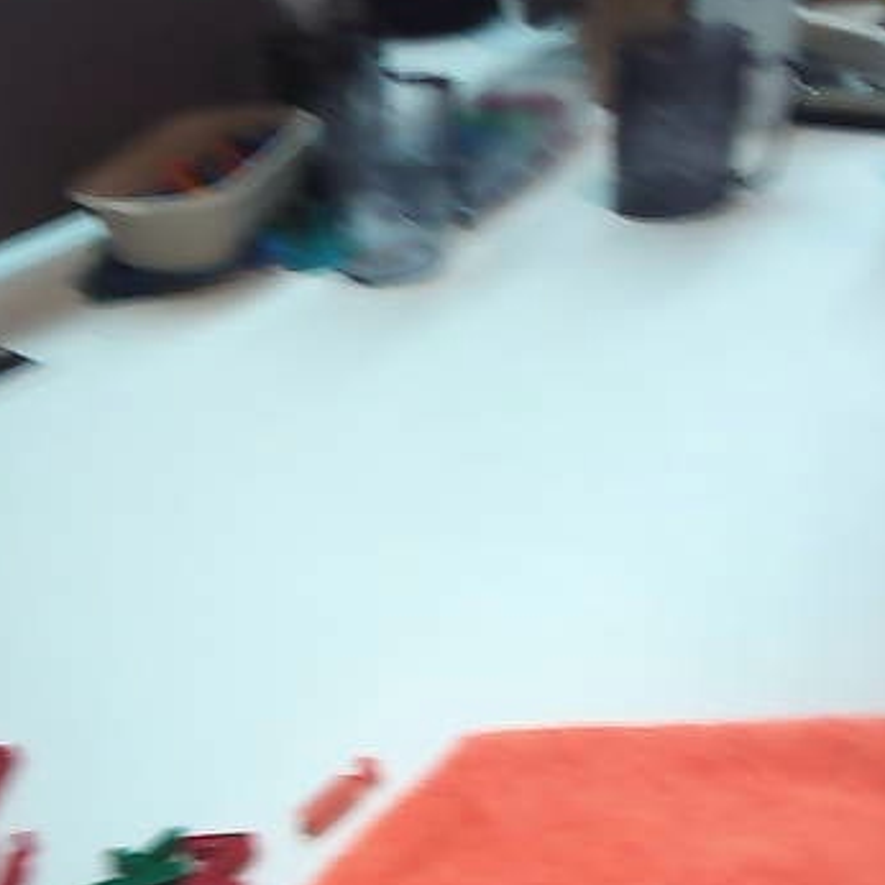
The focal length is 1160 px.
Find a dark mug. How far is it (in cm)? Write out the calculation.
Pixel: (679, 80)
Opposite edges: (617, 121), (740, 121)
Apparent span = 740 - 617 = 123 px
Physical span: about 6.9 cm
Distance from the camera = focal length * physical span / apparent span = 1160 * 6.9 / 123 = 65.1 cm
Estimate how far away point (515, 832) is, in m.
0.326
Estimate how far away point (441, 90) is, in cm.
65.1
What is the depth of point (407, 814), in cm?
32.5
